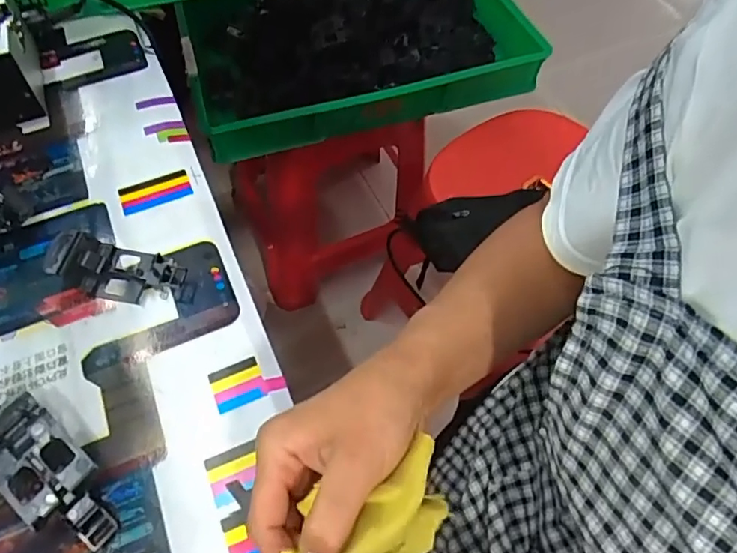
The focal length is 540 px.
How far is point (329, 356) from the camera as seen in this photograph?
115.0 cm

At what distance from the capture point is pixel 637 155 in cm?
27.0

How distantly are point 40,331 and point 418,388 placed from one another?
0.943ft

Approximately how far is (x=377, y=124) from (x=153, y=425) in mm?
631

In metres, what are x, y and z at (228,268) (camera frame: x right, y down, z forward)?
(-0.115, -0.007, 0.429)

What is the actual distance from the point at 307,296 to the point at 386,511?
970mm

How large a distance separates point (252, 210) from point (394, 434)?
1236 millimetres

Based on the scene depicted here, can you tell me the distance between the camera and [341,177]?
133.6 centimetres

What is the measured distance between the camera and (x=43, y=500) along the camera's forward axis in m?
0.31

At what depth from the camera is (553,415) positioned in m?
0.32

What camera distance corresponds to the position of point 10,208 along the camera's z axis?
16.13 inches

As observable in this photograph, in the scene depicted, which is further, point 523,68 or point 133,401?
point 523,68

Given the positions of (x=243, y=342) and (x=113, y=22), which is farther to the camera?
(x=113, y=22)

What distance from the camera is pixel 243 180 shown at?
134.9 cm

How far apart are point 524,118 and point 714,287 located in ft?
2.34

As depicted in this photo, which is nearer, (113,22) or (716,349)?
(716,349)

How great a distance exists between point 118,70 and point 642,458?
55.9 cm

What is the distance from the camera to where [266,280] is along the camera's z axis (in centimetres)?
124.2

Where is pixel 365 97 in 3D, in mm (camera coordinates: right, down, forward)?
(-8, -263, 782)

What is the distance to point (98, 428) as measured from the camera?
35.6 cm

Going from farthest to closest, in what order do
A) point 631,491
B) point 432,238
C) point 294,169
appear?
point 294,169
point 432,238
point 631,491

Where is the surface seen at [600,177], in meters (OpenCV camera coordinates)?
(0.122, -0.054, 0.307)

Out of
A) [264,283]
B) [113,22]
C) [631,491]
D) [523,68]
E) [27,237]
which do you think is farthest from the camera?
[264,283]
